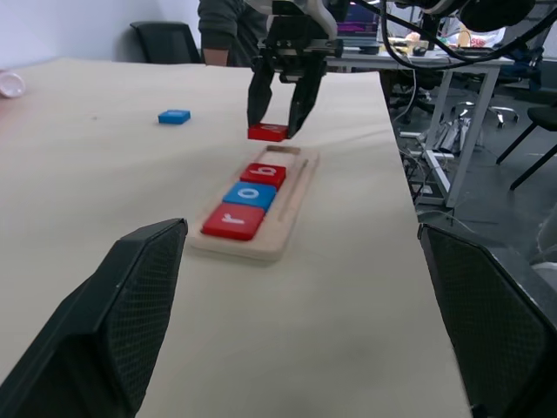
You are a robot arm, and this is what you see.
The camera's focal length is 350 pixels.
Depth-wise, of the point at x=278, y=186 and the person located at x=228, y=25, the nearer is the point at x=278, y=186.
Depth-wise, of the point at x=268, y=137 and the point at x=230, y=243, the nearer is the point at x=230, y=243.
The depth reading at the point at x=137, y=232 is 8 centimeters.
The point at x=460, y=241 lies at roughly 8 centimeters from the camera.
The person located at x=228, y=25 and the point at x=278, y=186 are 92 centimeters apart.
